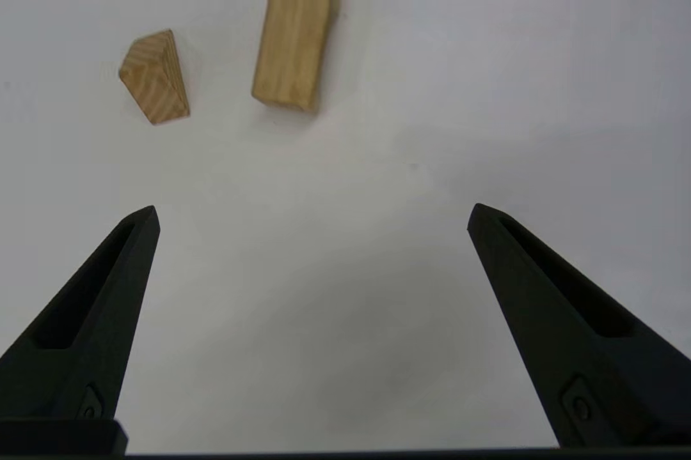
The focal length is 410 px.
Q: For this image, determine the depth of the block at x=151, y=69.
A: About 21.0cm from the camera.
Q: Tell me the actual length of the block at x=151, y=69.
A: Roughly 4.6cm at its longest.
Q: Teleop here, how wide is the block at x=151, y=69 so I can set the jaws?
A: About 3.0cm across.
